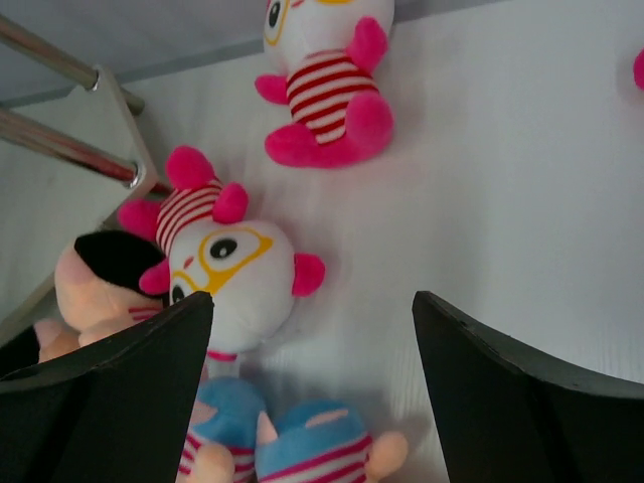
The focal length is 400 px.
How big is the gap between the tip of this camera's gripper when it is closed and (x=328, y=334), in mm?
202

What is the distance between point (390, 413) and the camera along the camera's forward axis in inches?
12.10

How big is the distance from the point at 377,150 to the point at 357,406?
211 millimetres

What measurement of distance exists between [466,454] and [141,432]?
0.258 feet

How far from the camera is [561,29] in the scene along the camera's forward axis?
0.305 metres

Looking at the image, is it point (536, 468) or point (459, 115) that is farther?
point (459, 115)

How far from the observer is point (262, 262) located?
12.39 inches

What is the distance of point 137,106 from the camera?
50.4cm

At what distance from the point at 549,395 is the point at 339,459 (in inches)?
9.02

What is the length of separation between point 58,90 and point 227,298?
55.4cm

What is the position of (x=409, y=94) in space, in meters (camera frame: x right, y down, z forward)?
(0.078, -0.135, 0.352)

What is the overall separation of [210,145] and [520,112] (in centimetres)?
31.6

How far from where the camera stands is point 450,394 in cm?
10.9

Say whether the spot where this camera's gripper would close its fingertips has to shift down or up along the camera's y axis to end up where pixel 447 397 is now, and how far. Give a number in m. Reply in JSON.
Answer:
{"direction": "down", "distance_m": 0.023}

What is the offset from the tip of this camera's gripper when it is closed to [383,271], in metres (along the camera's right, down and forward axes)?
(0.056, 0.002, 0.182)

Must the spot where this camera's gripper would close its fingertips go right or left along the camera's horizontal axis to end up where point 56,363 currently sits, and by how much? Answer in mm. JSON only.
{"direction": "left", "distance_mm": 51}

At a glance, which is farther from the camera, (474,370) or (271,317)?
(271,317)

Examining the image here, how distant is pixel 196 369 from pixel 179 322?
0.024m

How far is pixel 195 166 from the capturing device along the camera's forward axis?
0.366m

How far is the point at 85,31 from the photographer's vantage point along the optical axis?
485mm

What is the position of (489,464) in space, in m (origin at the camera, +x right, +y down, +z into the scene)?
(0.036, 0.048, 0.085)

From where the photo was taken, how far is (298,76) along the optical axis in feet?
1.065

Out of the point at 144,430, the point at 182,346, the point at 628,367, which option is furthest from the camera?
the point at 628,367

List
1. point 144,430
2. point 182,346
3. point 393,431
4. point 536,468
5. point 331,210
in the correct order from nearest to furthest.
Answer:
point 536,468 < point 144,430 < point 182,346 < point 393,431 < point 331,210

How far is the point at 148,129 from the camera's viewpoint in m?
0.503

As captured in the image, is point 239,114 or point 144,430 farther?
point 239,114

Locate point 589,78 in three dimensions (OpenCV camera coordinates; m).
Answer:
(0.199, -0.123, 0.290)
